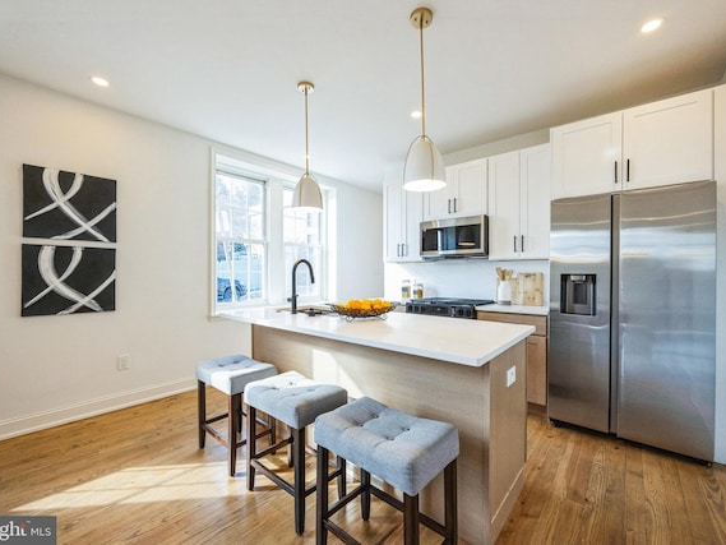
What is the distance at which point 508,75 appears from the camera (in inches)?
93.7

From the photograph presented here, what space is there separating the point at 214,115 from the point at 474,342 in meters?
3.05

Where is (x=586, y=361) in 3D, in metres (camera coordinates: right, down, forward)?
(1.67, 0.67, 2.40)

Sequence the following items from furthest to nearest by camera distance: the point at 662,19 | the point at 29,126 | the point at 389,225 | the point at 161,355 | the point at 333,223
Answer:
the point at 333,223, the point at 389,225, the point at 161,355, the point at 29,126, the point at 662,19

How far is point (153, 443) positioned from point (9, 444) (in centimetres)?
101

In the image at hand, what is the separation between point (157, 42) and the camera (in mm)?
2137

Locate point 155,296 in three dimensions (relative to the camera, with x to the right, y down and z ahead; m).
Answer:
(-2.01, 0.23, 3.30)

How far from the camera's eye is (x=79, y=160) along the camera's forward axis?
2873 millimetres

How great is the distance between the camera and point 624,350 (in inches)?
88.1

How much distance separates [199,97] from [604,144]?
3222mm

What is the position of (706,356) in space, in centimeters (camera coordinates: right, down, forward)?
(214, 52, 197)

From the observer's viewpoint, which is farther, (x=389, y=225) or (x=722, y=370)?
(x=389, y=225)

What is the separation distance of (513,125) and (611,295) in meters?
1.85

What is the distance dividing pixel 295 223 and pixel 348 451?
386 centimetres

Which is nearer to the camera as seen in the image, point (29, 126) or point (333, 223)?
point (29, 126)

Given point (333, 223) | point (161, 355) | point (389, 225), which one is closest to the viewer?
point (161, 355)

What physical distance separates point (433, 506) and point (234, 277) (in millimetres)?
3327

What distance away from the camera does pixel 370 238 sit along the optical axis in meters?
5.70

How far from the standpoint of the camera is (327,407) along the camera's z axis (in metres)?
1.67

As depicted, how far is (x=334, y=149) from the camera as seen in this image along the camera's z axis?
3900 mm

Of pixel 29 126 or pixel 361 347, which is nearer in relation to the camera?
pixel 361 347

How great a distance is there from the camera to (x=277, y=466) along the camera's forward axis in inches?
82.7

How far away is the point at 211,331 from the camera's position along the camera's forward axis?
12.2 ft
